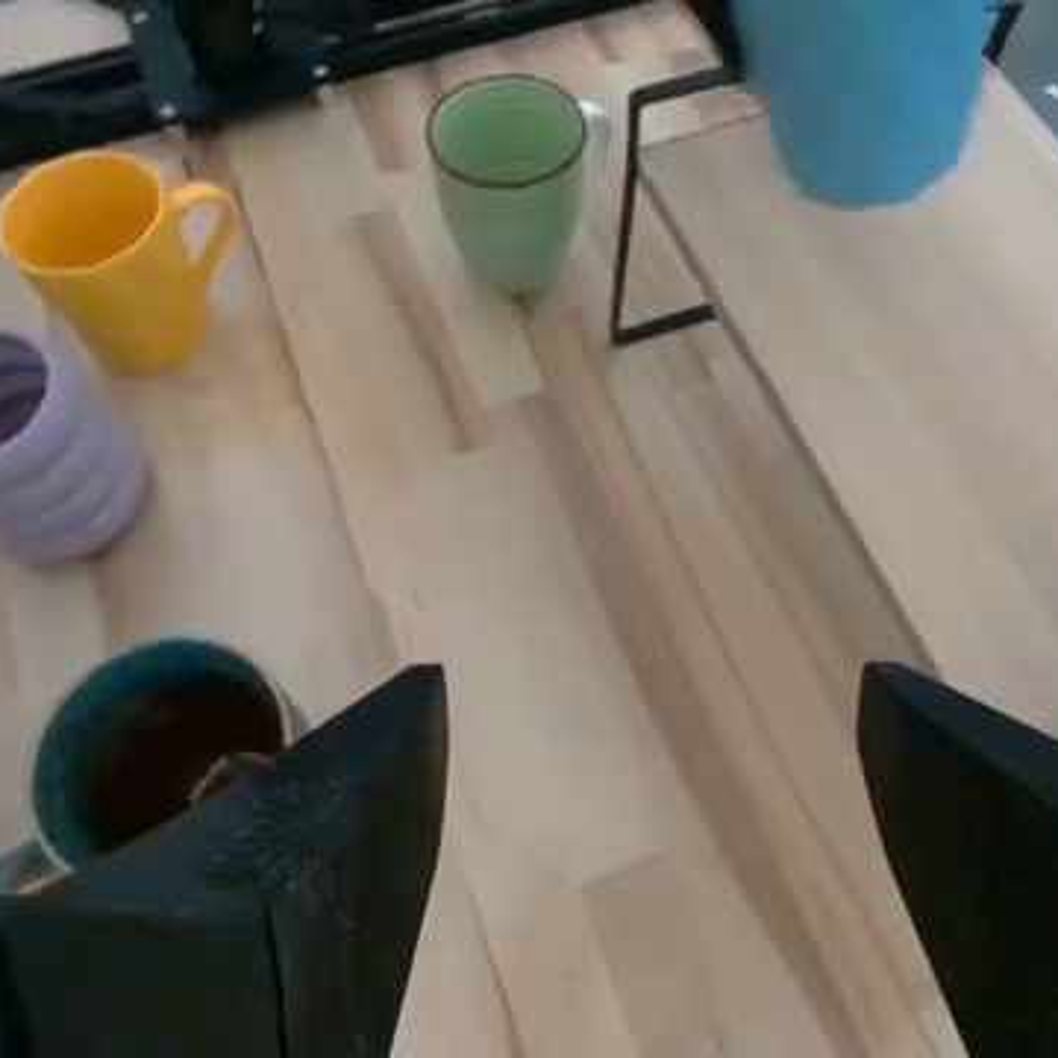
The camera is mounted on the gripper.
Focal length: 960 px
**If the blue mug at pixel (859,63) marks the destination, how far should the lilac mug at pixel (36,451) travel left/right, up/down and forward/back as the camera sees it?
A. left by 34.5 centimeters, down by 11.8 centimeters and back by 12.6 centimeters
B. right by 34.5 centimeters, up by 11.8 centimeters and back by 12.6 centimeters
C. left by 34.5 centimeters, up by 11.8 centimeters and back by 12.6 centimeters
D. right by 34.5 centimeters, down by 11.8 centimeters and back by 12.6 centimeters**
B.

**Keeping the blue mug at pixel (859,63) where it is, which way must the dark mug at pixel (180,718) be moved to reach it, right or left?
A. left
B. right**
B.

**In the image, does the lilac mug at pixel (36,451) appear up or down from the dark mug at pixel (180,718)?
A. down
B. up**
B.

**Which direction on screen, down or up, brings the green mug at pixel (512,133) to the dark mug at pixel (180,718)?
A. down
B. up**
A.

**The gripper's maximum opening is 6 centimeters. Is the green mug at pixel (512,133) too wide to go between the fingers?
A. No
B. Yes**
B.

